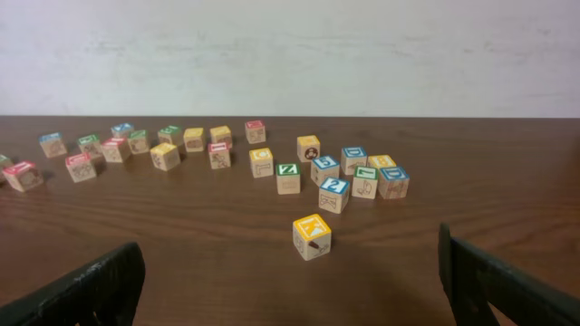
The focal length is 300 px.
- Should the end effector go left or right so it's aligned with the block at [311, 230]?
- Going by the photo, right.
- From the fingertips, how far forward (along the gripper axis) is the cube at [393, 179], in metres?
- 0.253 m.
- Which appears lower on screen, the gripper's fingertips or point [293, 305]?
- Point [293, 305] is lower in the shot.
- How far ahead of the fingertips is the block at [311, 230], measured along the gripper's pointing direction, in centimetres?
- Looks like 16.8 cm.
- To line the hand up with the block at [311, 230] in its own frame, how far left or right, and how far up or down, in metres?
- It's 0.023 m to the right and 0.114 m down in the gripper's frame.
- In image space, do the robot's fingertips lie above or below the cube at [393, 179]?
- In the photo, the robot's fingertips are below the cube at [393, 179].
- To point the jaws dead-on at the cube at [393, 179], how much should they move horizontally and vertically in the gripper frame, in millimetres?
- The alignment correction needed for the cube at [393, 179] in the gripper's frame is 131 mm to the right and 102 mm down.
